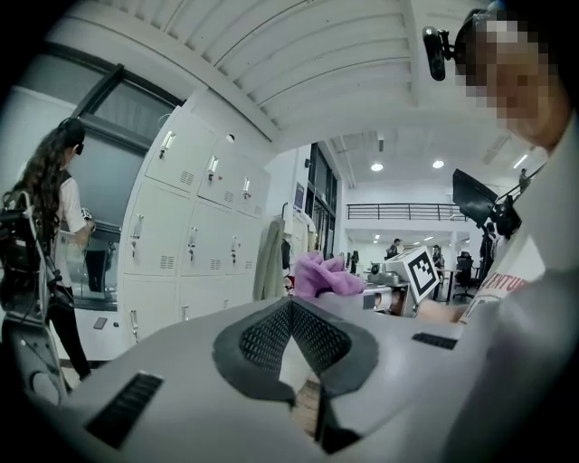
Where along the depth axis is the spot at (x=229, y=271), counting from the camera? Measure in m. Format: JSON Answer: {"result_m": 0.89}
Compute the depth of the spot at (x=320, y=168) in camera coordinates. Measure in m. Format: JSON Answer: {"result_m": 4.37}
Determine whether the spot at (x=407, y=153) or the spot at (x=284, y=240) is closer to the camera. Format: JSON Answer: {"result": "spot at (x=284, y=240)"}
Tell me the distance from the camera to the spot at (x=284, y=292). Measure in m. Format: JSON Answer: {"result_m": 1.67}
